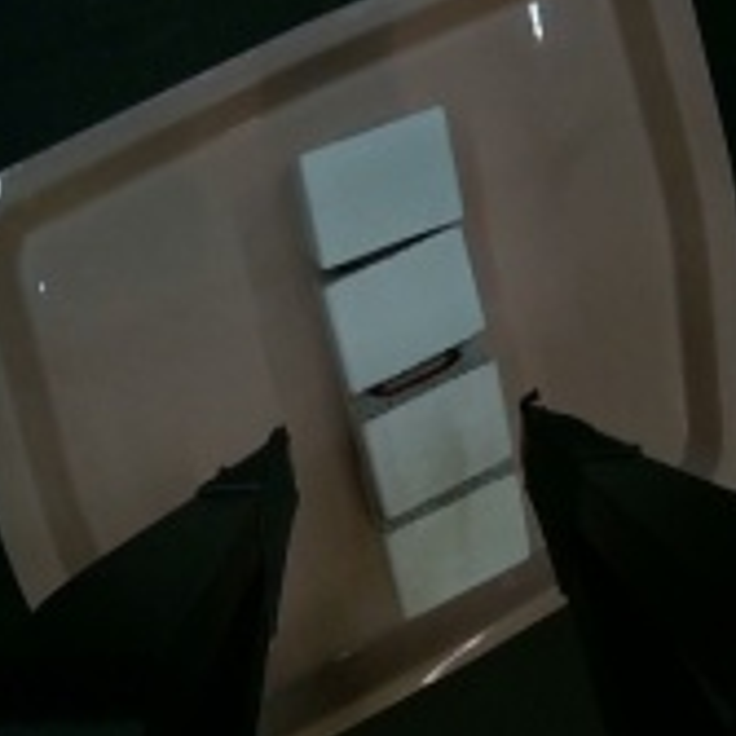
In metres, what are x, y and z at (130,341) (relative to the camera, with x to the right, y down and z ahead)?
(-0.070, -0.006, 0.205)

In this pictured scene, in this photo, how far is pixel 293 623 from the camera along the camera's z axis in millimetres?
223

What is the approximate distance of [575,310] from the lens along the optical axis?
0.222 metres

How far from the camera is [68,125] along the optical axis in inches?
7.75

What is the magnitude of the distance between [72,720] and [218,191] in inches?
5.83

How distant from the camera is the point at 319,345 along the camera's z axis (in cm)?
21.2

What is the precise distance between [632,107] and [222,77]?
4.97 inches

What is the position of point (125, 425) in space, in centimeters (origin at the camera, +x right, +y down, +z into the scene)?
(-7.2, 1.3, 20.8)

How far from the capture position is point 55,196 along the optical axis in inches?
7.68

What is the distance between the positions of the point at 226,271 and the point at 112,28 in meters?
0.060

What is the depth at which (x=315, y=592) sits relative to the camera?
22.2 centimetres

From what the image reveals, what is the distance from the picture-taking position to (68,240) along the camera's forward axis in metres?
0.200

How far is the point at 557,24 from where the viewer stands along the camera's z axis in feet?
0.681

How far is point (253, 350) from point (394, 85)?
73mm

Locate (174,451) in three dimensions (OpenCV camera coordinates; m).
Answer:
(-0.058, 0.019, 0.211)

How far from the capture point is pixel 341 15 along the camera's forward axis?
197mm

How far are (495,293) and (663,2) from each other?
84mm

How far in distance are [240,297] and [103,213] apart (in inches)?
1.67
